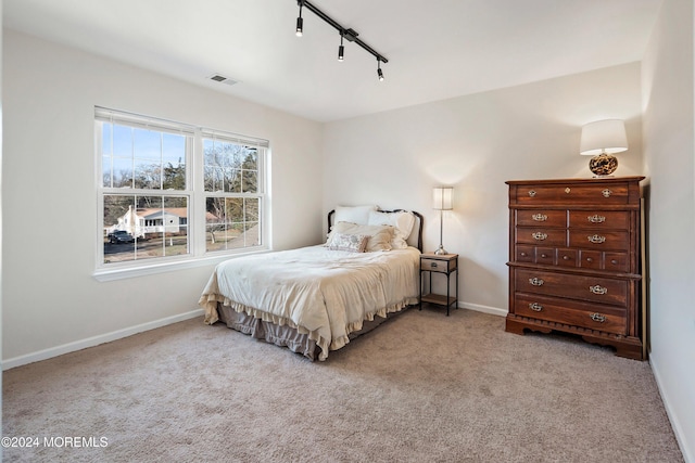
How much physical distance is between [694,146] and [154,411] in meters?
3.18

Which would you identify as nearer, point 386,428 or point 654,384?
point 386,428

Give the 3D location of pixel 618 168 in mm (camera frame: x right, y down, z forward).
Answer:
(2425, -564, 3256)

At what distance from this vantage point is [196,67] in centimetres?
333

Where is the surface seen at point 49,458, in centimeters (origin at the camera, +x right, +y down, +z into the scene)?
(-149, 114, 182)

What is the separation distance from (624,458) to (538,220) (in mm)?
1865

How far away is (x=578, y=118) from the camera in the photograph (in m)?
3.42

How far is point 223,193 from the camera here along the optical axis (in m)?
4.19

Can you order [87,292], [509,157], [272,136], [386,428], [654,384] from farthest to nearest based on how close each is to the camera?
[272,136] → [509,157] → [87,292] → [654,384] → [386,428]

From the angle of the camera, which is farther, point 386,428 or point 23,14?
point 23,14

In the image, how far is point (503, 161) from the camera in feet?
12.6

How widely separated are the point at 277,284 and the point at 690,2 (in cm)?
302

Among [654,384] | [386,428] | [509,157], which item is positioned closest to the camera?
[386,428]

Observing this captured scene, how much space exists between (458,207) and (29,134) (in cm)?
397

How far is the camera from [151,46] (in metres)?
2.92

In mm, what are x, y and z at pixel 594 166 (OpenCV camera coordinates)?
(2152, -567, 3168)

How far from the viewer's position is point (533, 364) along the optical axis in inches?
107

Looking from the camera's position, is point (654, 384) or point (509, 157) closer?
point (654, 384)

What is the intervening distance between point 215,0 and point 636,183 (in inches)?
129

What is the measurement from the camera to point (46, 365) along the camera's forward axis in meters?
2.74

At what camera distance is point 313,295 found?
2.76 meters

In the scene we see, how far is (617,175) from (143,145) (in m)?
4.42

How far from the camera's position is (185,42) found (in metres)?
2.86
